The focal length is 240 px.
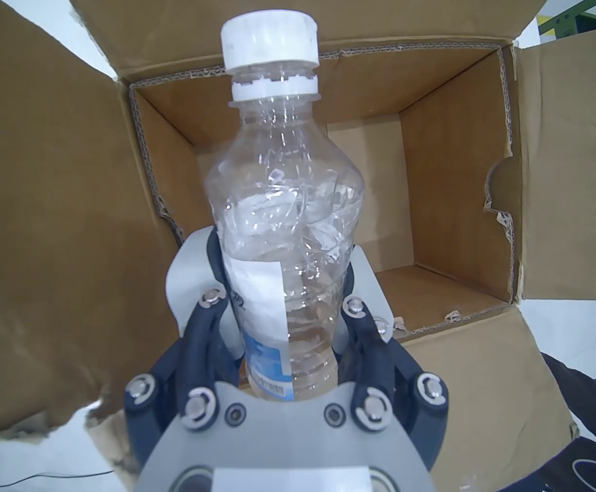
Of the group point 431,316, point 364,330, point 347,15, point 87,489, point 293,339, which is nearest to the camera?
point 364,330

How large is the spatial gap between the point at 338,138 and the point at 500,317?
0.272 meters

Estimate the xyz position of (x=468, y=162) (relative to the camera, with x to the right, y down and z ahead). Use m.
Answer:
(0.178, -0.087, 0.245)

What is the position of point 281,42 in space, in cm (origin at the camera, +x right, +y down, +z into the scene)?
(-0.5, -5.9, 6.6)

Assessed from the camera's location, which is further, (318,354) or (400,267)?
(400,267)

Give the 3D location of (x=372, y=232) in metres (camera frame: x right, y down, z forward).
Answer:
(0.109, -0.019, 0.347)

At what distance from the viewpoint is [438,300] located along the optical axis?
0.815 ft

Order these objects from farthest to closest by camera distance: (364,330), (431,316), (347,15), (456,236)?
(456,236), (431,316), (347,15), (364,330)

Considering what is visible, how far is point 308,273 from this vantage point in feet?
0.284

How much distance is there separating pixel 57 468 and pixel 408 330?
175.3cm

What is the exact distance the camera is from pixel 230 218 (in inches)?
3.23

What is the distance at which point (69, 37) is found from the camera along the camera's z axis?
0.249 metres

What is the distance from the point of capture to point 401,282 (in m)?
0.308

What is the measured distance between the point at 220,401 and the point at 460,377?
0.203 m

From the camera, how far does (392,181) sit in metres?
0.339

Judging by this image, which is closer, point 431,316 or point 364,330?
point 364,330

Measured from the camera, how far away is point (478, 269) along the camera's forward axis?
0.838ft

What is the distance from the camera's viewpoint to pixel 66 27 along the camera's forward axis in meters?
0.246

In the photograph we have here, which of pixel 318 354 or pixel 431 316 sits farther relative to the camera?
pixel 431 316

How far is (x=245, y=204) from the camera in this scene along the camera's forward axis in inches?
3.10

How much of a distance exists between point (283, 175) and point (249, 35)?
0.041 metres

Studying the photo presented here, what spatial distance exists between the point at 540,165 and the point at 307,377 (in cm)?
25.6

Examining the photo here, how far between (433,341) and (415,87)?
258mm
